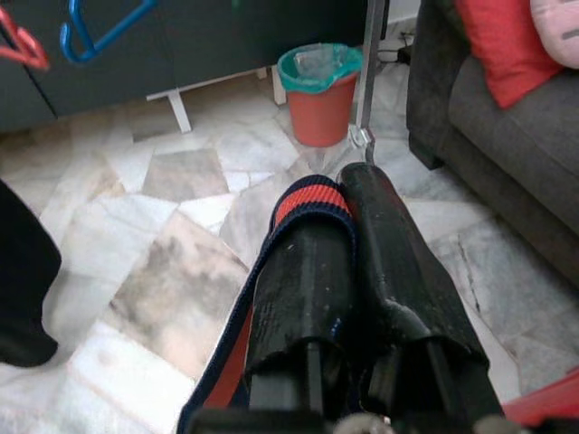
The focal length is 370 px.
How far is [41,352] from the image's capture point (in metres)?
0.774

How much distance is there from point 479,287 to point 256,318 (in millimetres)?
967

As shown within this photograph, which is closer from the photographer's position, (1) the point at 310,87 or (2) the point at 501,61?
(2) the point at 501,61

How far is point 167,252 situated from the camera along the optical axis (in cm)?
102.5

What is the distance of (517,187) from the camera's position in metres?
0.821

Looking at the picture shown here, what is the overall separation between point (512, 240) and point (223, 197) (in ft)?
2.741

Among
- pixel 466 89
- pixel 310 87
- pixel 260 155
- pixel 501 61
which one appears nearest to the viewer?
pixel 501 61

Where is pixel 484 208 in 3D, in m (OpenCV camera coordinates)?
(0.560, -0.014, 1.047)

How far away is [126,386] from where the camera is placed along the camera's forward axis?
31.18 inches

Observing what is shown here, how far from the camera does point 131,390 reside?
785mm

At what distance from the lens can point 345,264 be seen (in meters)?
0.061

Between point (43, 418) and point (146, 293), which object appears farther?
point (146, 293)

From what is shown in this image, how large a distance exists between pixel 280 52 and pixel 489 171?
770 millimetres

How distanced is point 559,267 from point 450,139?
0.399 metres

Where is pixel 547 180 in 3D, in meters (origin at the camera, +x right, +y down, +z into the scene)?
(0.500, -0.064, 0.704)

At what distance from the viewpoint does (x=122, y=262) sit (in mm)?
1011

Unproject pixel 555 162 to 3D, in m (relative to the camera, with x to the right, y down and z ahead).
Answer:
(0.496, -0.095, 0.677)

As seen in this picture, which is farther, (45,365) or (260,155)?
(260,155)

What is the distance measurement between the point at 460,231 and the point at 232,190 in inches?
27.05

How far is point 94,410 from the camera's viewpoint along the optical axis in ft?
2.511

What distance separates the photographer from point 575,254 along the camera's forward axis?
74.3 cm

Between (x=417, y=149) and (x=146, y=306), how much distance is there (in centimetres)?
92.9

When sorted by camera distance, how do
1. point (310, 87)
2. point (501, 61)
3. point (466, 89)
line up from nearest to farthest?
point (501, 61) → point (466, 89) → point (310, 87)
